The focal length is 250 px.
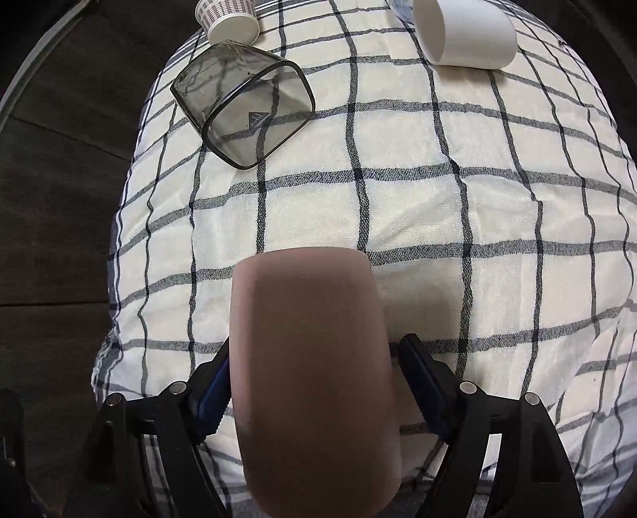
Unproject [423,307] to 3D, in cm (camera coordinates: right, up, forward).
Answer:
(5.4, -1.8, 12.2)

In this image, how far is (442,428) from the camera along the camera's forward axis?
2.45 inches

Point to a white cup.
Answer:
(466, 34)

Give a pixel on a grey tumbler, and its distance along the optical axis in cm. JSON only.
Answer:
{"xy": [243, 106], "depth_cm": 15.4}

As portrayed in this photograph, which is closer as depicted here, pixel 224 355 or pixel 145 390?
pixel 224 355

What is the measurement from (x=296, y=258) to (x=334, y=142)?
0.314 feet

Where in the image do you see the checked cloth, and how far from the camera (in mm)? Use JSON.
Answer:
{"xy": [438, 207], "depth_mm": 122}

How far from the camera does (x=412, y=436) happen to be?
11.9 cm

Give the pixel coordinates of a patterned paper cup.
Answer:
[229,17]

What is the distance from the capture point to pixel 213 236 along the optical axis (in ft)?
0.51

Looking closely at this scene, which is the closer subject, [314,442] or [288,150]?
[314,442]

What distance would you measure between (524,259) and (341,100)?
15.7 centimetres

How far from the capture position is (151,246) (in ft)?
0.56

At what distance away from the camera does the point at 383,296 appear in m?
0.13

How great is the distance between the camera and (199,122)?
0.10 metres

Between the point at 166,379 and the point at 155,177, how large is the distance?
180 millimetres

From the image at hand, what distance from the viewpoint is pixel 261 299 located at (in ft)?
0.27

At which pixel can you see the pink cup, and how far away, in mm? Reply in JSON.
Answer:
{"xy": [311, 375], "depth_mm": 75}

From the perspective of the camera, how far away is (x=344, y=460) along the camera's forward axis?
6.5 cm

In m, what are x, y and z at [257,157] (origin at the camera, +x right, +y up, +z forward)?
(-0.044, 0.079, 0.150)

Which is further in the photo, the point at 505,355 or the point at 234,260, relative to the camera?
the point at 234,260

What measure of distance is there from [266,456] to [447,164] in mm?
167
